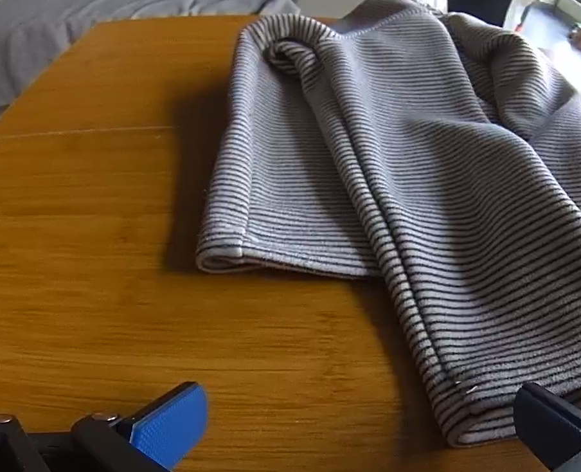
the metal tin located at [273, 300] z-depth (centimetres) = Not in this picture
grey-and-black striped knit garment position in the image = [422, 155]
